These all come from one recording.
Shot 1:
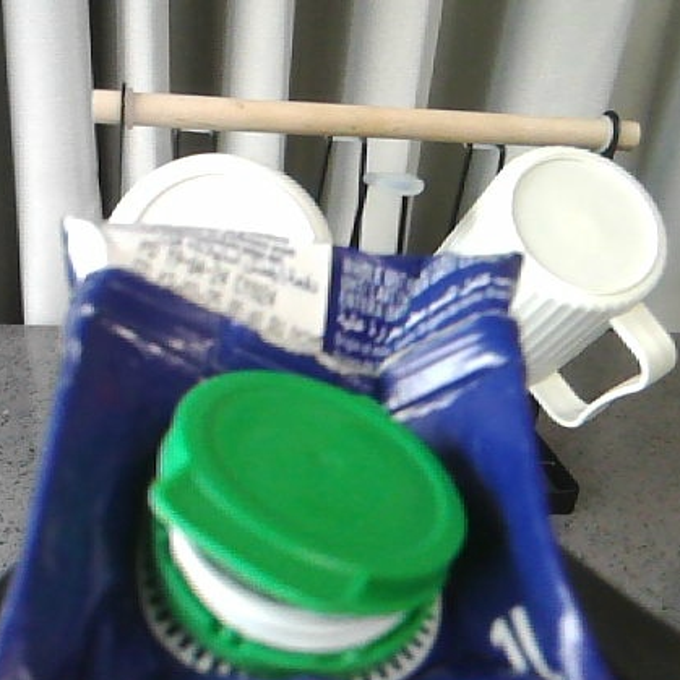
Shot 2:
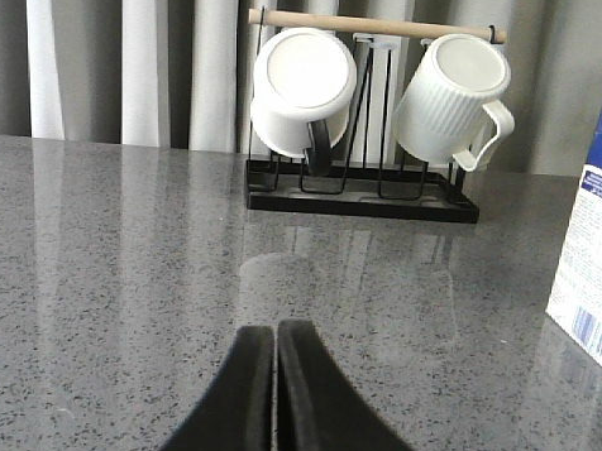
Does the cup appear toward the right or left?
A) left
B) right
B
